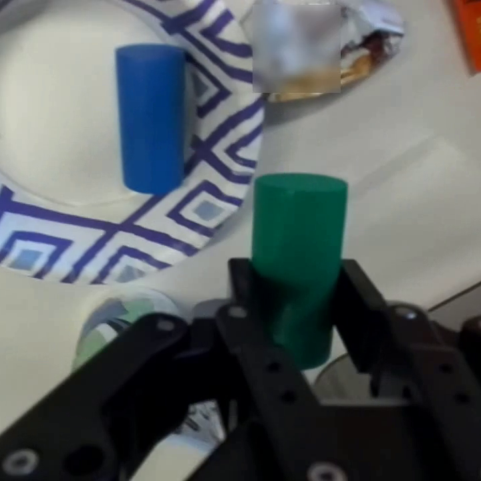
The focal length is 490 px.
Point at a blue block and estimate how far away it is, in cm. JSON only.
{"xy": [149, 121], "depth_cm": 20.9}
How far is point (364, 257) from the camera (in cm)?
30.3
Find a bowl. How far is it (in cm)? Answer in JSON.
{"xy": [59, 243], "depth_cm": 23.6}
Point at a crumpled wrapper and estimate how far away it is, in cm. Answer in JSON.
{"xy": [373, 30], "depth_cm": 18.8}
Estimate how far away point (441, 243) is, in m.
0.307
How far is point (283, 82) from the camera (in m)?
0.199
